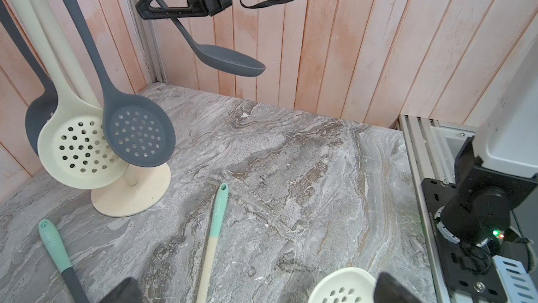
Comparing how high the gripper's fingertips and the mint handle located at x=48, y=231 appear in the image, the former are lower.
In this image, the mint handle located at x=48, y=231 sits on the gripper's left.
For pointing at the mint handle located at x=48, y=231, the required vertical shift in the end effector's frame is down.
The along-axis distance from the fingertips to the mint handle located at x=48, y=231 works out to 210 mm.
